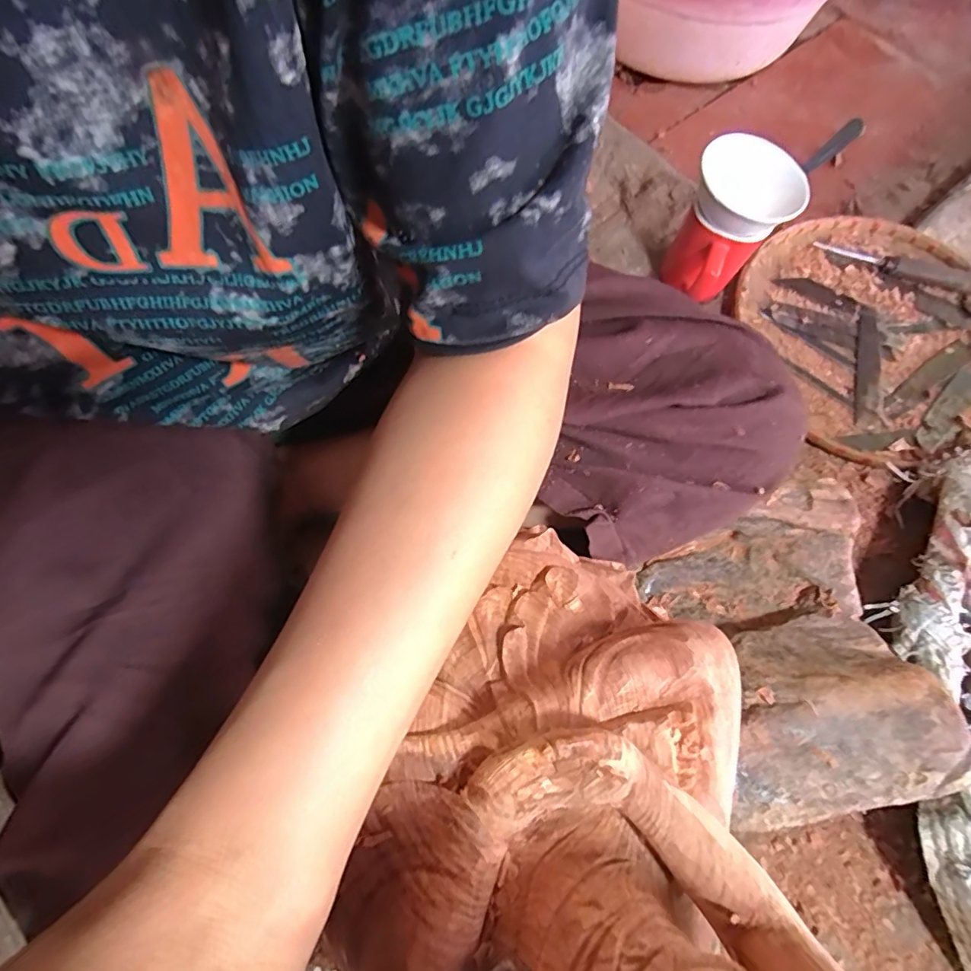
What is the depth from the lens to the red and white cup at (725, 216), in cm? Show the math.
Edges: (660, 279), (787, 152)
Physical size parallel to the image plane ≈ 17.1 cm
Size in pixels = √((787 - 660)² + (279 - 152)²) = 180 px
Focal length ≈ 490 px
Depth = focal length × physical size / size in pixels = 490 × 17.1 / 180 = 46.5 cm
